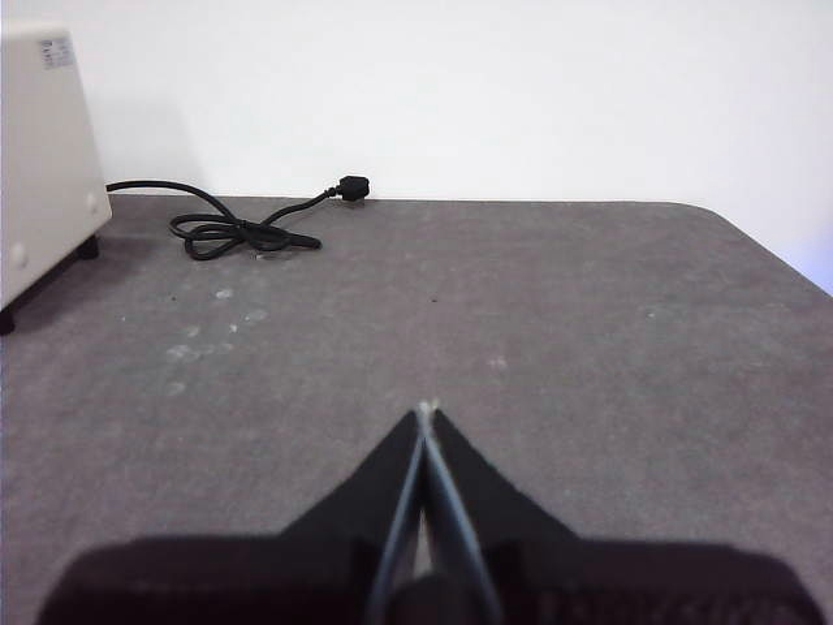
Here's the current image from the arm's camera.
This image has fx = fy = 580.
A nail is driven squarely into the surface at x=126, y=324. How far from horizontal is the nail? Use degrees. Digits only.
90
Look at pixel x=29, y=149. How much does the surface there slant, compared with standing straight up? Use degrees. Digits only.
1
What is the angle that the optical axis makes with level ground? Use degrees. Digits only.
29
